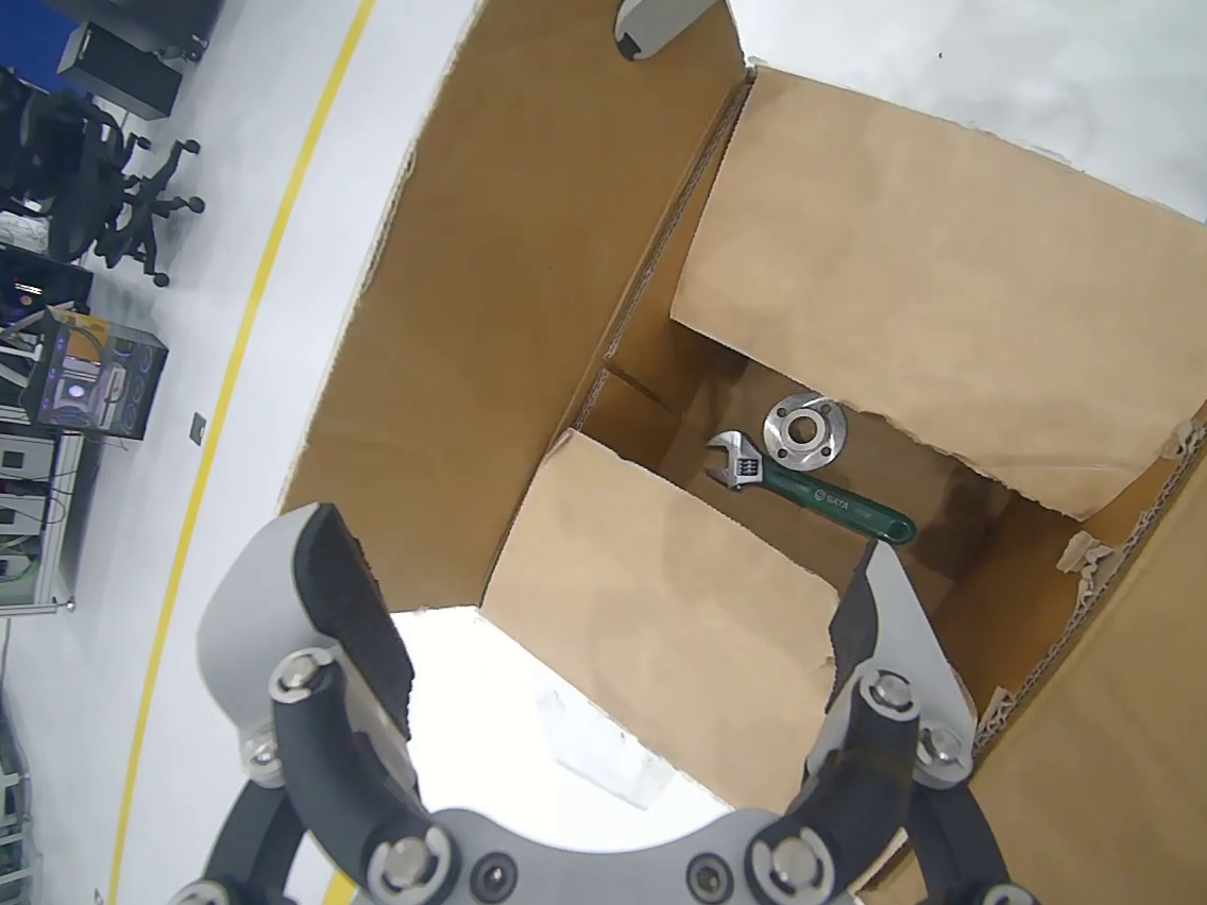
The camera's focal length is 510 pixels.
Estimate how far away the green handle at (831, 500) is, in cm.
33.0
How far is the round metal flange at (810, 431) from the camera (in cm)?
34.4
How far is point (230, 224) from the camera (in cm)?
197.9
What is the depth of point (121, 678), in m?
2.19
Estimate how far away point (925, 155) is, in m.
0.22
